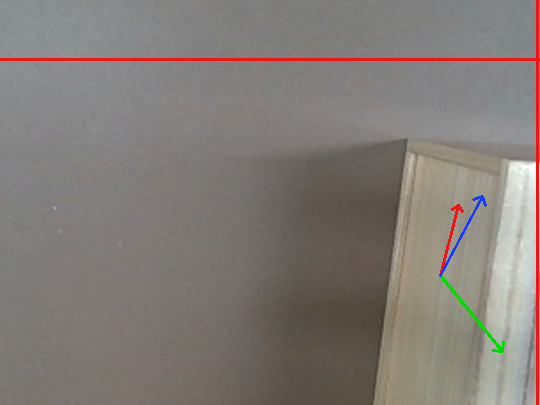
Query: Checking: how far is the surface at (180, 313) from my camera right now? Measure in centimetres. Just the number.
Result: 62.9
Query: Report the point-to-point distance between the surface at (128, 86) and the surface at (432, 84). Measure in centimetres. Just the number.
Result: 26.4
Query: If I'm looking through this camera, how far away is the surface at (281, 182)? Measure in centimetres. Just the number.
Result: 62.0
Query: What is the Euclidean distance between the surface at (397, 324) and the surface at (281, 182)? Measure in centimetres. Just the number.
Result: 16.5
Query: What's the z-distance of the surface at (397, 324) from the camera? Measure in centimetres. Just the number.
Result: 62.3
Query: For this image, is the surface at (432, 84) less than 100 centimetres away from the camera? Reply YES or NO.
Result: YES
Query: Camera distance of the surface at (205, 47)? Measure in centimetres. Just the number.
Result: 59.9
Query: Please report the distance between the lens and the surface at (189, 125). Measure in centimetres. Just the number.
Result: 60.7
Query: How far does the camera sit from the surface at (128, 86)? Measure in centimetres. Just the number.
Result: 59.7
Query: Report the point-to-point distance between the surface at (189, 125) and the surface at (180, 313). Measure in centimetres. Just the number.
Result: 17.2
